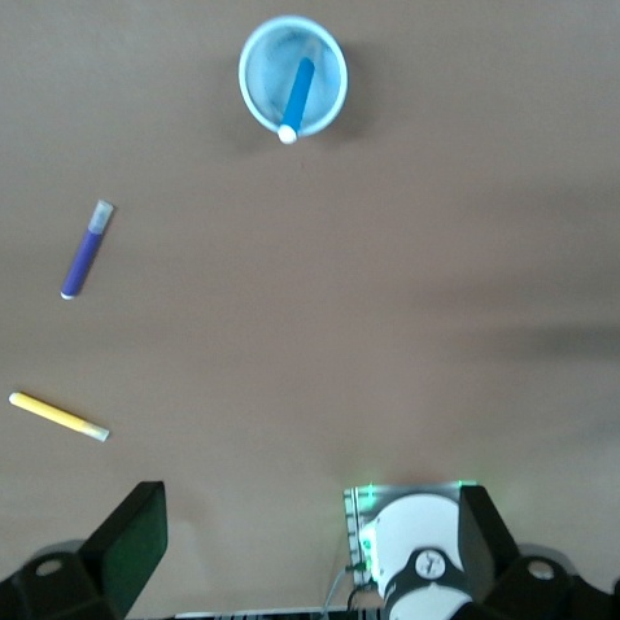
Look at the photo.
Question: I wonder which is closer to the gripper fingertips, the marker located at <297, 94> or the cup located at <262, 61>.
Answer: marker

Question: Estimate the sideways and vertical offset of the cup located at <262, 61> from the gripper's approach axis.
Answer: 0.069 m to the left and 0.260 m up

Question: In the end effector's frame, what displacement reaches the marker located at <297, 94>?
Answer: 0.033 m to the left, 0.219 m up and 0.304 m forward

